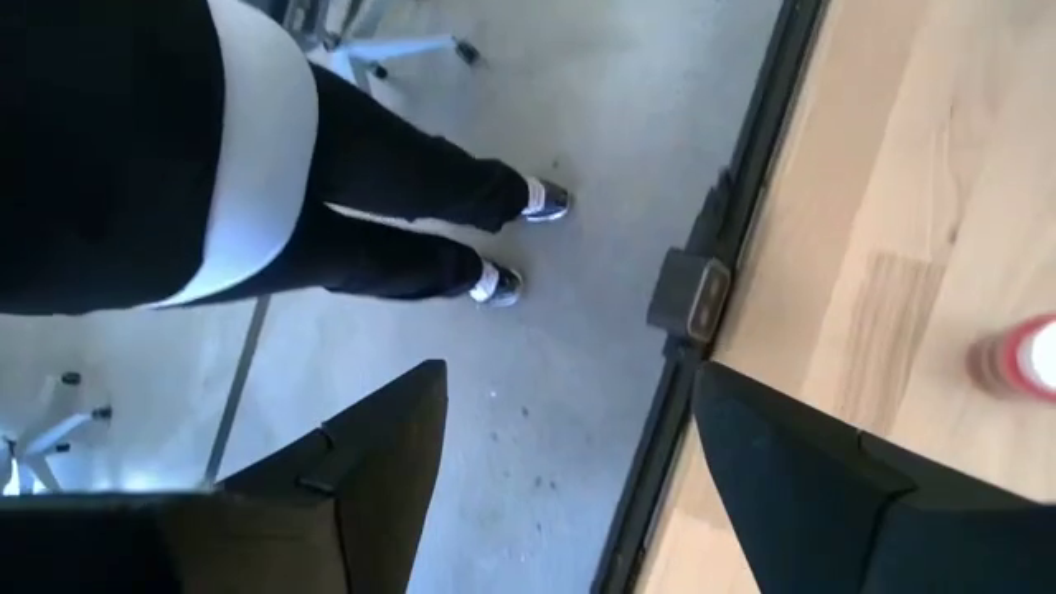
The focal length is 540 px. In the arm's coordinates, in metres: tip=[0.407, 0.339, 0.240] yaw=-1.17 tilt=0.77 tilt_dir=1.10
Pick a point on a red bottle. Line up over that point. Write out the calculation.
Red bottle: at (1028, 358)
Going straight down, the gripper lands at: (764, 396)
Offset right in the picture: about 0.101 m
Offset up in the picture: about 0.012 m
Picture right, in the arm's axes = (cos(yaw), sin(yaw)) = (cos(-1.17), sin(-1.17)) = (0.390, -0.921)
Picture up, in the arm's axes = (-sin(yaw), cos(yaw)) = (0.921, 0.390)
Move = offset right * picture right + offset up * picture up = 0.101 * (0.390, -0.921) + 0.012 * (0.921, 0.390) = (0.050, -0.088) m
Target = tip + move = (0.407, 0.339) + (0.050, -0.088) = (0.457, 0.251) m
Length of the move = sqrt(0.050^2 + (-0.088)^2) = 0.101 m
Lined up already (within 0.02 m)? 0.101 >= 0.02, so no
